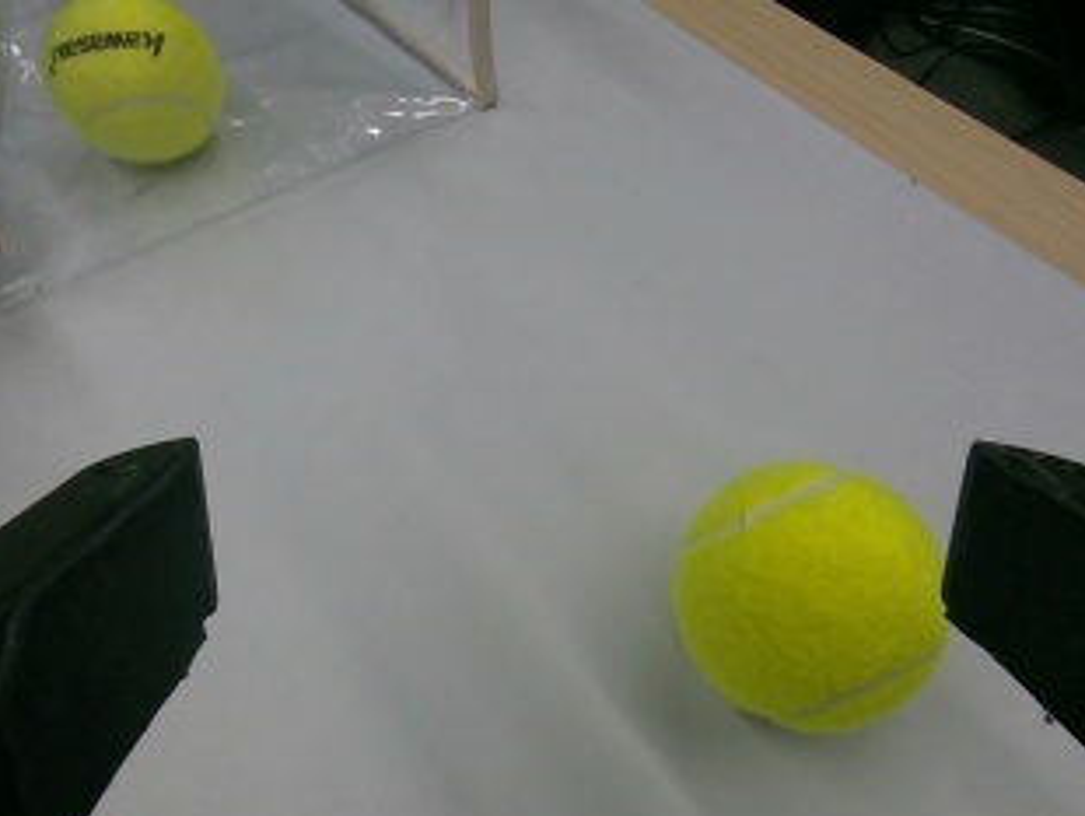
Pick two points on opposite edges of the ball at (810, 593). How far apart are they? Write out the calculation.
Actual size ≈ 6.3 cm
Edge pixels: (810, 464), (810, 733)
Apparent size = 733 - 464 = 269 px
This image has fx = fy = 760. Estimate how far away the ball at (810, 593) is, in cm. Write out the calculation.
Depth = focal length · actual size / apparent size = 760 · 6.3 / 269 = 17.8 cm
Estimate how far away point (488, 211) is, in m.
0.32
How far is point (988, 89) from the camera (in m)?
1.45
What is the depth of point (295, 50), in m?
0.39
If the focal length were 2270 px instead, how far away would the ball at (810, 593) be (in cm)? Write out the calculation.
Depth = focal length · actual size / apparent size = 2270 · 6.3 / 269 = 53.2 cm
